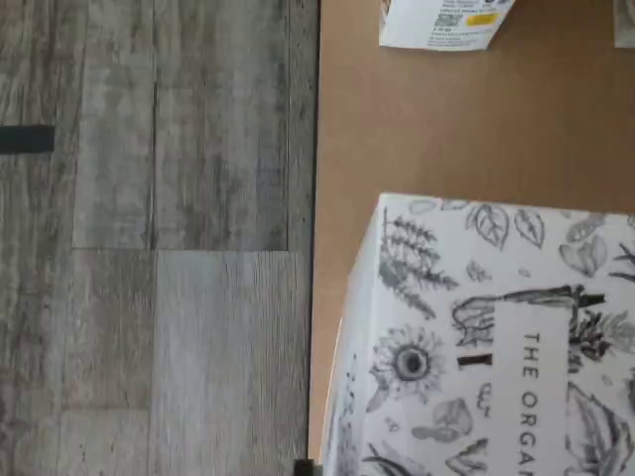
**Let me know the depth of the surface at (375, 202).
A) 31 centimeters B) 15 centimeters C) 64 centimeters**
A

**So how far away from us is the surface at (21, 322) in this picture?
A) 37 centimeters B) 64 centimeters**
A

**Distance from camera: which is greater, the surface at (48, 258) or the surface at (600, 400)?
A) the surface at (48, 258) B) the surface at (600, 400)**
A

**what depth is the surface at (203, 413) at
A) 37 centimeters B) 20 centimeters**
A

**Estimate how far from the lens the surface at (324, 105) is.
A) 11 centimeters B) 32 centimeters C) 6 centimeters D) 18 centimeters**
B

**What's the distance from my viewpoint to the surface at (482, 318)?
A) 12 centimeters B) 24 centimeters**
A

